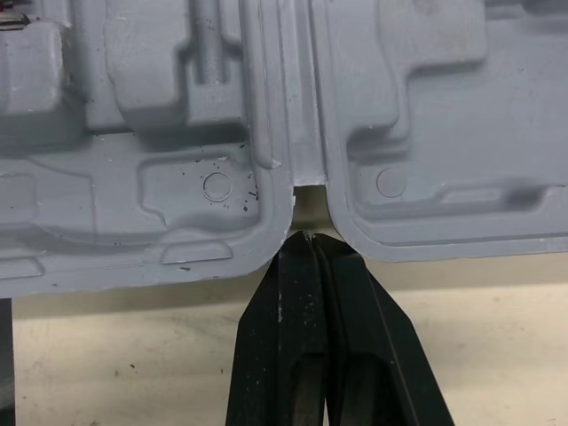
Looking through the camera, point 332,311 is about 66 mm away.
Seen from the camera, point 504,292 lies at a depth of 106 mm.
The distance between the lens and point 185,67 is 87 mm.
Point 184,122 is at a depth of 89 mm.
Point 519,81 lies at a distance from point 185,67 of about 95 mm.
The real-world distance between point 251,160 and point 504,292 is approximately 87 mm.
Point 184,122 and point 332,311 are 59 mm apart.
